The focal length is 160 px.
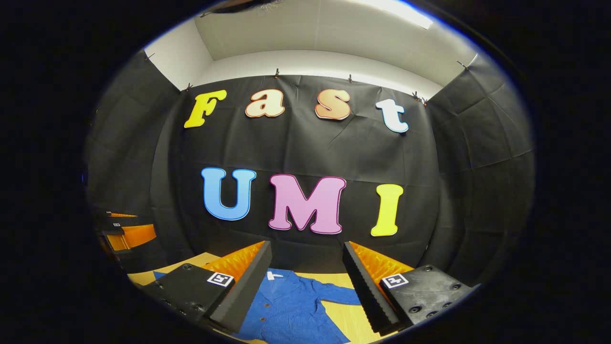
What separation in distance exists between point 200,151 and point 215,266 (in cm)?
84.5

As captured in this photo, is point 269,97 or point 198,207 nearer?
point 198,207

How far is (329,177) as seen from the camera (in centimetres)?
71.0

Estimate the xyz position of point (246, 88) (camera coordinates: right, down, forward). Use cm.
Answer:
(-39.7, -65.2, 79.0)

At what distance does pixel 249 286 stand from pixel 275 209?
647mm

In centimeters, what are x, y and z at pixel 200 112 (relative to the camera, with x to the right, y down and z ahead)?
(-70.0, -47.2, 74.2)

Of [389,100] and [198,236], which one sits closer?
[198,236]

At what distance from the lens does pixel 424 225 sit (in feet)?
2.180

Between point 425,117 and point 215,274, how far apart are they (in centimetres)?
137.1

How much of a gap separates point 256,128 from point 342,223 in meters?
0.711

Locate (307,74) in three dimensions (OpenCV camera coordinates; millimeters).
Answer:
(4, -870, 924)

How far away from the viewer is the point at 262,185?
0.721 m

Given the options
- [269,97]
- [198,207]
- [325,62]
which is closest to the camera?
[198,207]

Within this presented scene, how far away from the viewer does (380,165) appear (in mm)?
731

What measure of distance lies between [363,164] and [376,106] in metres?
0.490

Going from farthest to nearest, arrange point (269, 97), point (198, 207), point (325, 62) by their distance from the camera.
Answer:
point (325, 62)
point (269, 97)
point (198, 207)

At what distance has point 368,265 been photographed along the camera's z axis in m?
0.089

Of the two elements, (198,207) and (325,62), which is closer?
(198,207)

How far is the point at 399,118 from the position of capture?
81.8cm

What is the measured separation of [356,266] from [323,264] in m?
0.749

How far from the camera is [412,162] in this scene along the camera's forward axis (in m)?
0.738

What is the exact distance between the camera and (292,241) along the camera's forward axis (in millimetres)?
693

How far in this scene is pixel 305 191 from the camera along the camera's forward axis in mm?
704
